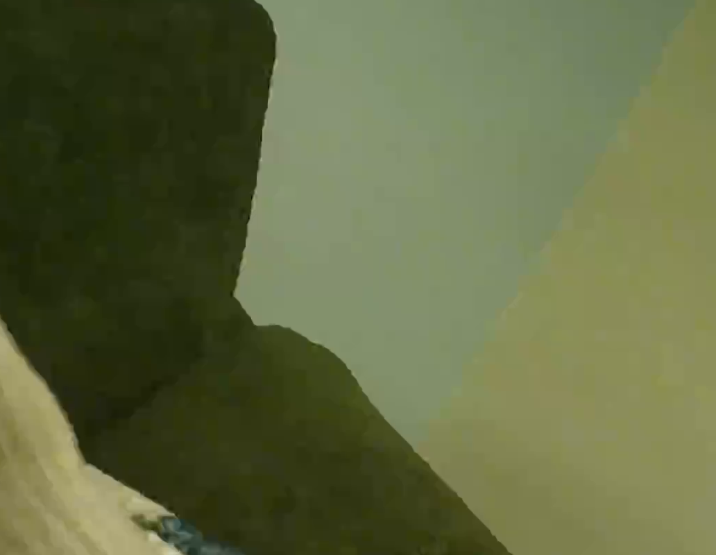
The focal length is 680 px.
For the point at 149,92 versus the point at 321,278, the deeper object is the point at 321,278.
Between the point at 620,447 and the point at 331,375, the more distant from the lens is the point at 620,447.
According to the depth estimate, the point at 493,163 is 48.9 in from the camera.
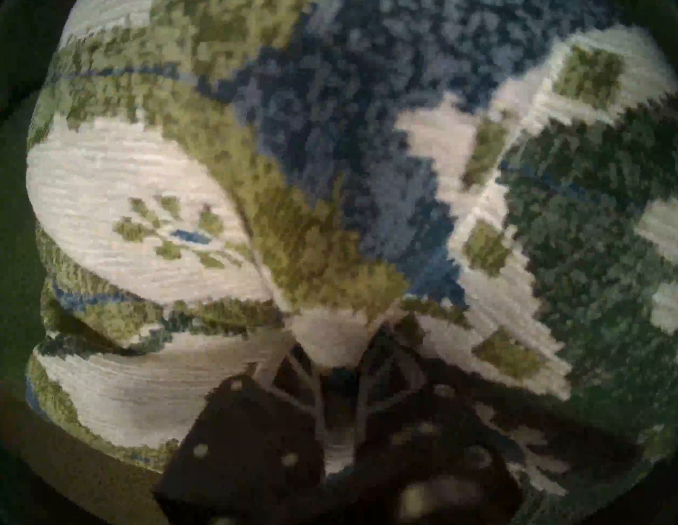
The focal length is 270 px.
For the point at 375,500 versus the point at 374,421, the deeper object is the point at 374,421.
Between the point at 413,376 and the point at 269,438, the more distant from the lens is the point at 413,376.
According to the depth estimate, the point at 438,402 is 2.7 in from the camera.
